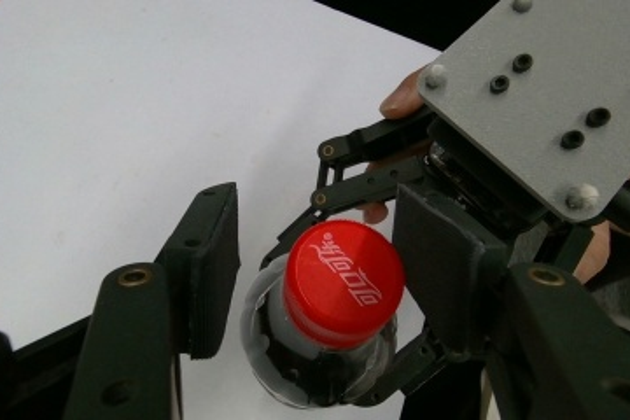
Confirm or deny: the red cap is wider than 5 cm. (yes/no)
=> No.
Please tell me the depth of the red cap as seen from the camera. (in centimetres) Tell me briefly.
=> Somewhere near 10.4 cm.
